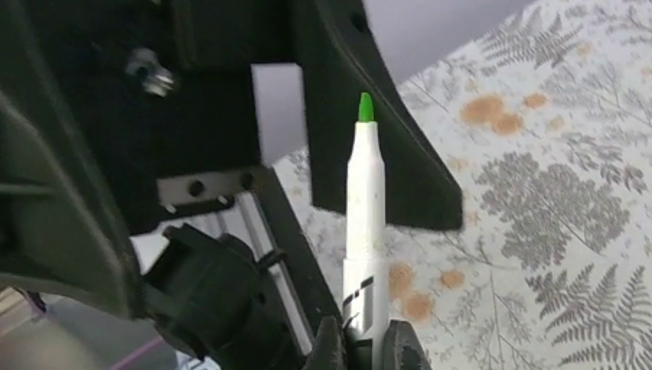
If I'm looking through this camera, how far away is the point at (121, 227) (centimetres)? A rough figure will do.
13 centimetres
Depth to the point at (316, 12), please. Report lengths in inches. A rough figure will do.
8 inches
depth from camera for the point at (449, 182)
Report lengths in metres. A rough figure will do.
0.17 metres
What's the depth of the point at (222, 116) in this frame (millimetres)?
222 millimetres
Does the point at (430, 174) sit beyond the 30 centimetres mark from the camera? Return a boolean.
false
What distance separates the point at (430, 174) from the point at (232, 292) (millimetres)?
319 millimetres
